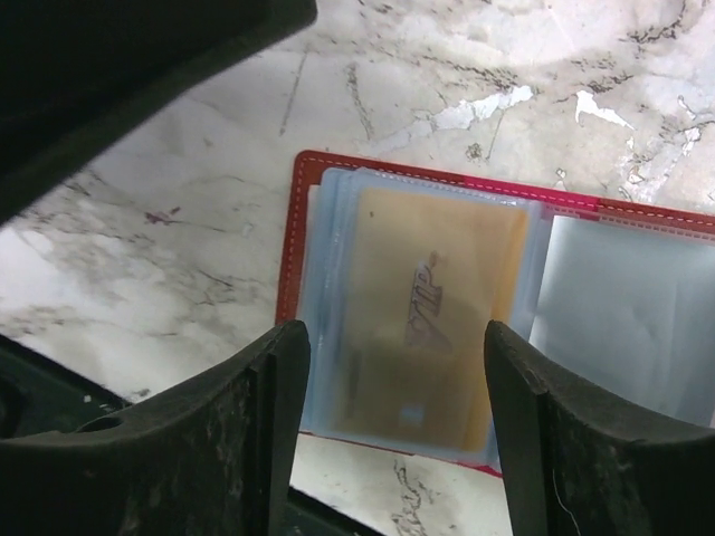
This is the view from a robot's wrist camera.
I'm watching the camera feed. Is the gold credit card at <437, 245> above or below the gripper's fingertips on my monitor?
above
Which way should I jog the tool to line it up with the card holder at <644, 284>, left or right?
right
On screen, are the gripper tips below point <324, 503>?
no
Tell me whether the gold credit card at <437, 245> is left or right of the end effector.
right
